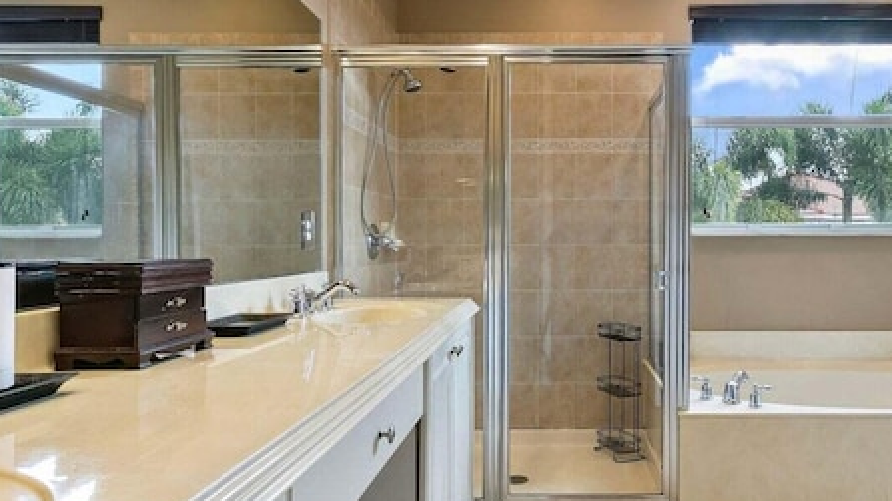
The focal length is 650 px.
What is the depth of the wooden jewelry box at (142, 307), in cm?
110.0
